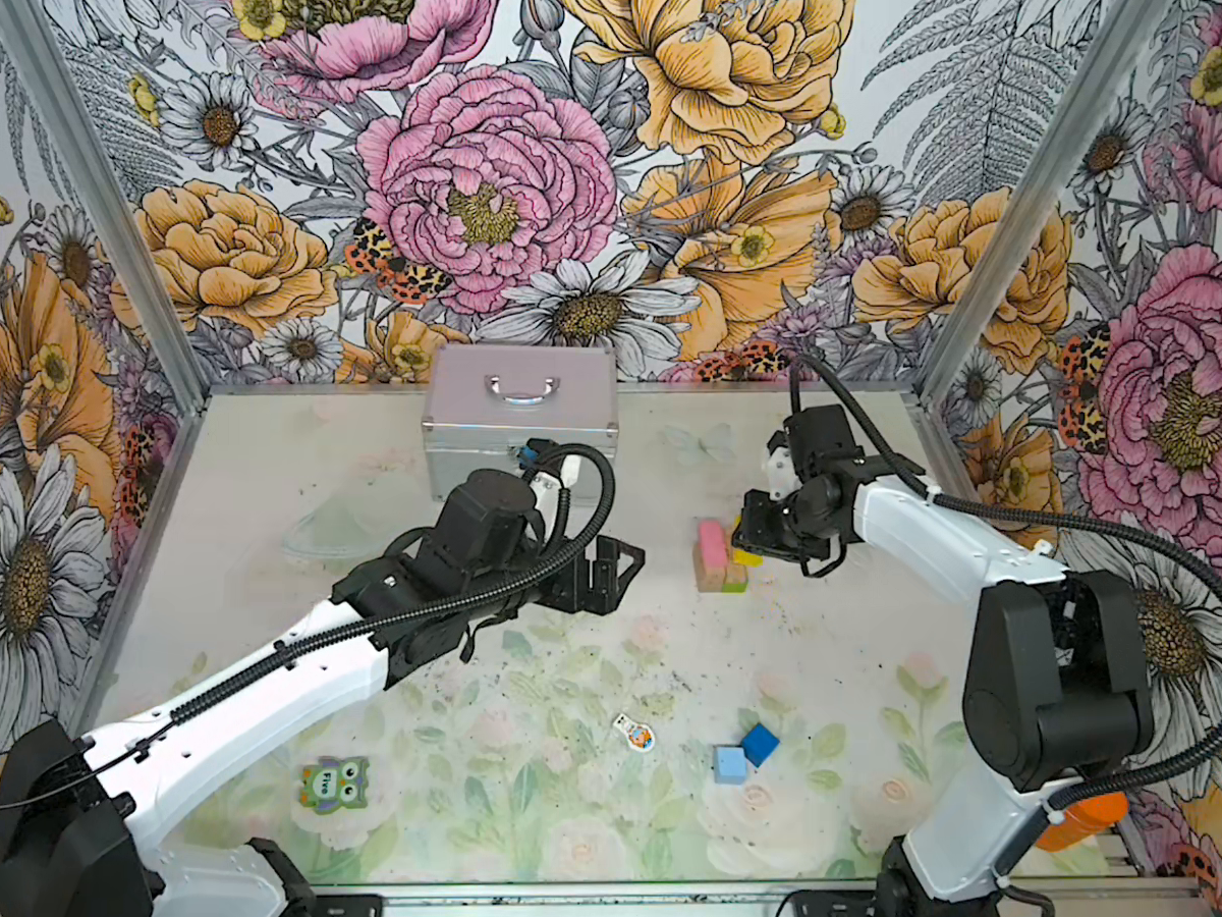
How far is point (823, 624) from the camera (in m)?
0.98
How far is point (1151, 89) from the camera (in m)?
0.84
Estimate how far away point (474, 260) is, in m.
1.10
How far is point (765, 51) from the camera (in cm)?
88.8
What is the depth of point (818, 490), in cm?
71.7
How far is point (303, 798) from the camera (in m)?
0.83
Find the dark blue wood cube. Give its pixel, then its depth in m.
(759, 744), 0.861 m
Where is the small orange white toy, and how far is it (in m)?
(641, 736), 0.869 m
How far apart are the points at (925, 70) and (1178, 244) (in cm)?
32.9
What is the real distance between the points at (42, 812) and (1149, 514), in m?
1.05
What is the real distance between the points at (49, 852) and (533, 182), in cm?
86.1
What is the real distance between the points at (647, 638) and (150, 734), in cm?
63.5
